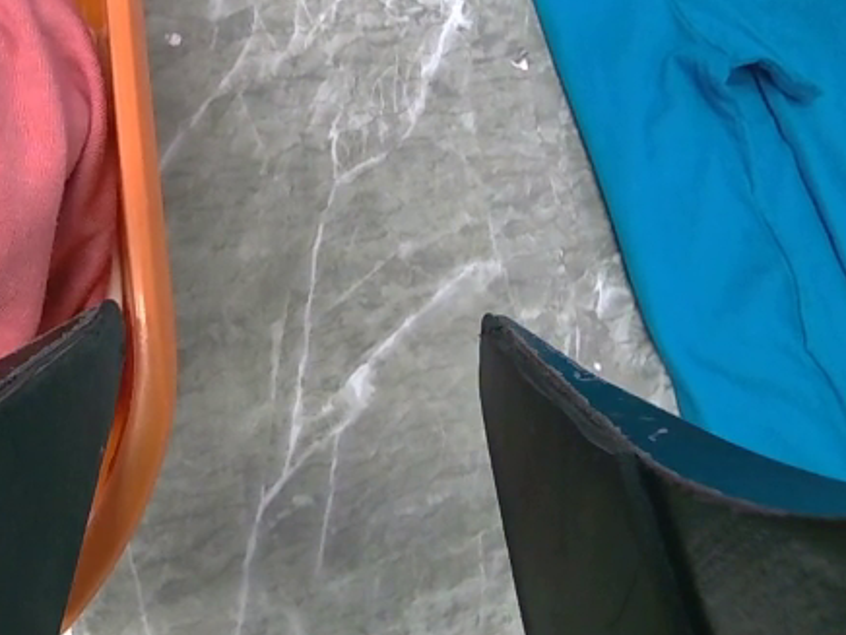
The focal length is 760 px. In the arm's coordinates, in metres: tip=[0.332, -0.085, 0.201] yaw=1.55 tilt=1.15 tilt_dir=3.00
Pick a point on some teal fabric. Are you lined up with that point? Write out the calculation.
Teal fabric: at (769, 169)
Going straight down, the gripper lands at: (210, 383)
Error right in the picture ≈ 0.300 m
Error up in the picture ≈ 0.122 m
Picture right, in the arm's axes = (cos(yaw), sin(yaw)) = (cos(1.55), sin(1.55)) = (0.021, 1.000)
Picture up, in the arm's axes = (-sin(yaw), cos(yaw)) = (-1.000, 0.021)
Move = error right × picture right + error up × picture up = 0.300 × (0.021, 1.000) + 0.122 × (-1.000, 0.021) = (-0.116, 0.303) m
New position = tip + move = (0.332, -0.085) + (-0.116, 0.303) = (0.216, 0.218) m
Length of the move = √((-0.116)² + 0.303²) = 0.324 m
Lined up (within 0.02 m)? 0.324 ≥ 0.02, so no
